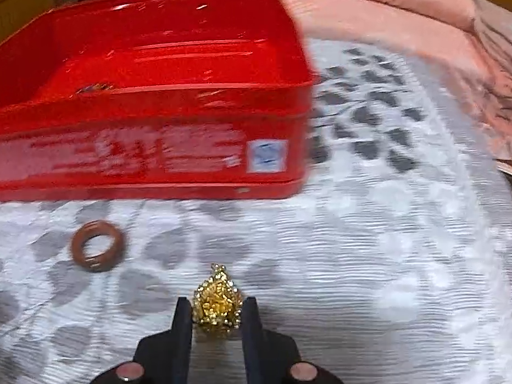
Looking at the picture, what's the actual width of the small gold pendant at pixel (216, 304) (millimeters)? 19 millimeters
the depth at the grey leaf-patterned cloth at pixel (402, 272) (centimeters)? 14.6 centimeters
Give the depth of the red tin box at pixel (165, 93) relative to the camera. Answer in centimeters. 13.2 centimeters
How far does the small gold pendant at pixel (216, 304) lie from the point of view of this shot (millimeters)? 122 millimeters
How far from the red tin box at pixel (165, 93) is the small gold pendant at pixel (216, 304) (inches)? 3.4 inches
